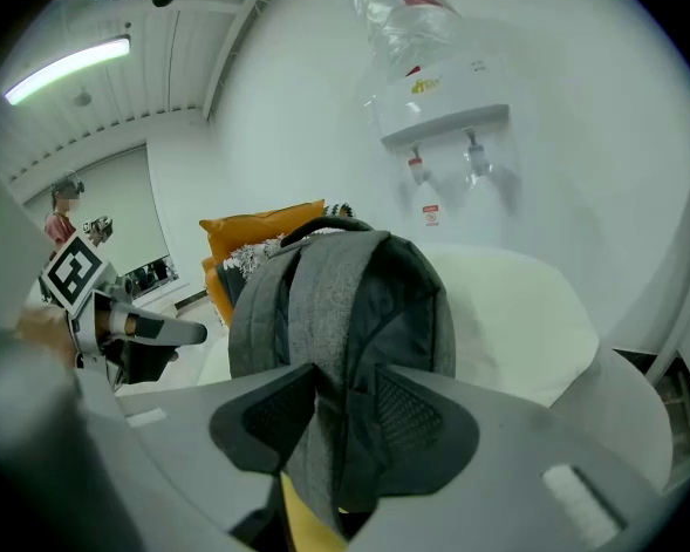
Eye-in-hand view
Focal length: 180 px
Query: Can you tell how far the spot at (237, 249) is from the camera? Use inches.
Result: Approximately 21.5 in.
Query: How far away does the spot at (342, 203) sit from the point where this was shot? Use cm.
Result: Approximately 87.9 cm.
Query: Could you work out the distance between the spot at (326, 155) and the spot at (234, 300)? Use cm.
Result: Approximately 81.3 cm.
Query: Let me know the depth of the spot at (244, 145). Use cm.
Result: Approximately 136.9 cm.
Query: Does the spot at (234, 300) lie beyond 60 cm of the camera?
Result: No.
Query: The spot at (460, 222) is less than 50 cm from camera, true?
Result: Yes.
